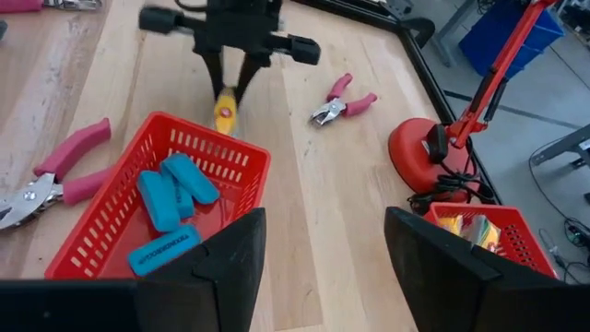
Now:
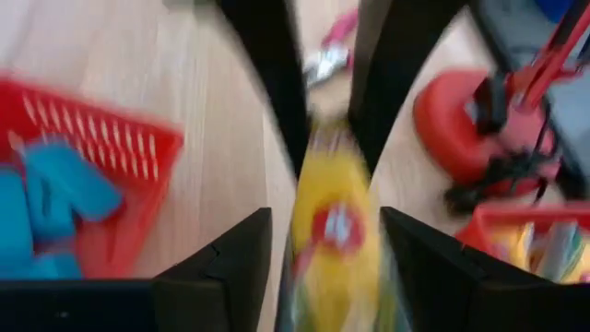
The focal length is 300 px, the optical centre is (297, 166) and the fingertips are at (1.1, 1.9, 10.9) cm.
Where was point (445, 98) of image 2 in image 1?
[409, 138]
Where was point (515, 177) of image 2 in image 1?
[453, 190]
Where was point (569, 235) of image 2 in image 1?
[482, 222]
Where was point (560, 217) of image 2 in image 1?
[478, 211]
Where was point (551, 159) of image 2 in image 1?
[474, 178]
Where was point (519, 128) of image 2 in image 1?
[454, 159]
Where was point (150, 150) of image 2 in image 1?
[242, 163]
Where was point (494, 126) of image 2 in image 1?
[440, 157]
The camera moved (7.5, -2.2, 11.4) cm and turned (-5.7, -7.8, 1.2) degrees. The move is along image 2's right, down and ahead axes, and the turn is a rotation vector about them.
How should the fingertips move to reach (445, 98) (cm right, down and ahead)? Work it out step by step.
In image 1: (409, 138)
Lens distortion: small, but the parallax is too slight for a reliable depth
Depth ≈ 28.8 cm
Right of the camera ≈ 14.4 cm
Down from the camera ≈ -6.6 cm
From the fingertips = (right, down, depth) - fingertips = (14.4, -6.6, 28.8) - (1.1, 1.9, 10.9) = (13.3, -8.5, 17.9) cm
Between the fingers? no
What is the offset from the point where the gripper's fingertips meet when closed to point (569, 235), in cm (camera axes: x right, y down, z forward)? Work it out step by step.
In image 1: (482, 222)
Lens distortion: small
Without the rotation = (482, 222) rotated by (5.7, 7.8, -1.2) degrees = (542, 191)
Shift in y = 191 - 235 = -44 px
Pixels from centre = 191 - 166 = 25 px
Depth = (focal length × move down - pixels from centre × move ahead) / shift = (300 × (-2.2) - 25 × 11.4) / (-44) = (-660 - 285) / (-44) = -945 / (-44) = 21.5 cm
Right of the camera ≈ 19.7 cm
Down from the camera ≈ 5.0 cm
From the fingertips = (right, down, depth) - fingertips = (19.7, 5.0, 21.5) - (1.1, 1.9, 10.9) = (18.6, 3.1, 10.6) cm
Between the fingers? no
